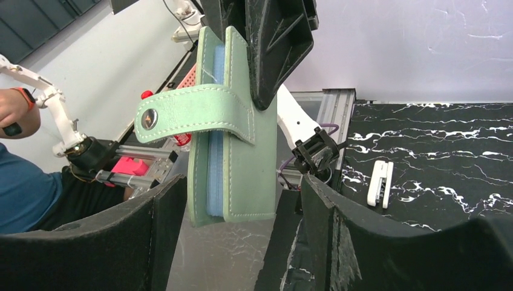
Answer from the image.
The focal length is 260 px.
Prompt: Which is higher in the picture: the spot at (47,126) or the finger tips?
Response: The spot at (47,126).

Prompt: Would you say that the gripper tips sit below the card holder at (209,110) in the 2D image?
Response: Yes.

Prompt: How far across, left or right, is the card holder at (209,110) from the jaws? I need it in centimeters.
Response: 1.3 cm left.

